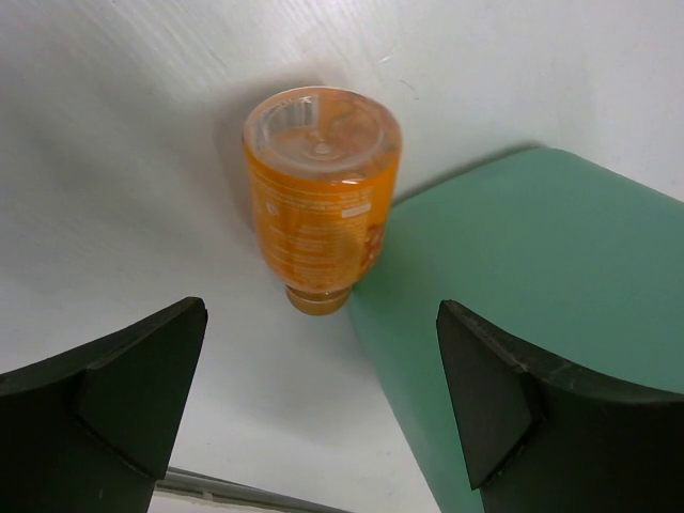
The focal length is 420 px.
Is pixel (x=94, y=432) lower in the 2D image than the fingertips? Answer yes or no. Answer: yes
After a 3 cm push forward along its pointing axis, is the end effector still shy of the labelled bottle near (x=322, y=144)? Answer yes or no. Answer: yes
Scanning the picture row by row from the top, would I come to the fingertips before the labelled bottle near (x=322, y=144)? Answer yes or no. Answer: no
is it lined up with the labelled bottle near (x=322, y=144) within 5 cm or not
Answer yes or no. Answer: yes
